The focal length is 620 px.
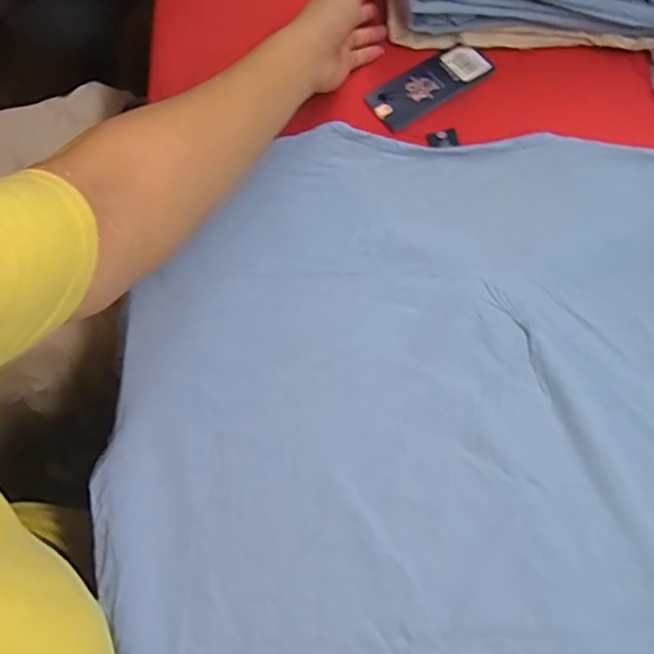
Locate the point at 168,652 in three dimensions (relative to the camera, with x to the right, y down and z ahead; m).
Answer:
(-0.096, 0.189, 0.399)

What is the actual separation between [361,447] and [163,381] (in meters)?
0.15

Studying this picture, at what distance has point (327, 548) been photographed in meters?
0.43

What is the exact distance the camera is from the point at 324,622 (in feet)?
1.35

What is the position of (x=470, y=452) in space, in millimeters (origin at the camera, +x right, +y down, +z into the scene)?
(97, 82, 450)

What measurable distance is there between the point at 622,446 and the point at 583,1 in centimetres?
37.0

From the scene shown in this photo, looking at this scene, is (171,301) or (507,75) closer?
(171,301)

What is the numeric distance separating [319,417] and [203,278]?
0.439ft

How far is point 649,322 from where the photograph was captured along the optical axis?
47.4cm

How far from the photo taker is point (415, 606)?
0.42 m

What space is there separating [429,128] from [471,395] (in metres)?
0.23

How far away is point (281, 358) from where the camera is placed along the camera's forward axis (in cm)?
46.0

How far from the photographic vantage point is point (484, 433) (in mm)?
452

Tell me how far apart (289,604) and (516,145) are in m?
0.39

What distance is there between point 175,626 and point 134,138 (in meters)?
0.29

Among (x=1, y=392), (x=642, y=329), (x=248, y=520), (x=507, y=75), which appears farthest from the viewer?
(x=1, y=392)

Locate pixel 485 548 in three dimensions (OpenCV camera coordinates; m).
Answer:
(0.101, 0.138, 0.432)

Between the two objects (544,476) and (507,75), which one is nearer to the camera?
(544,476)

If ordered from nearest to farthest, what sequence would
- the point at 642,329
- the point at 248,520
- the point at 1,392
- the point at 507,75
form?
the point at 248,520, the point at 642,329, the point at 507,75, the point at 1,392

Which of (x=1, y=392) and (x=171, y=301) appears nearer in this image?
(x=171, y=301)

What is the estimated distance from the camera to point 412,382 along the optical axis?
1.509ft

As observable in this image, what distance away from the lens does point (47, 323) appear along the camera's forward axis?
0.28 metres

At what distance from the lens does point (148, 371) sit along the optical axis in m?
0.45
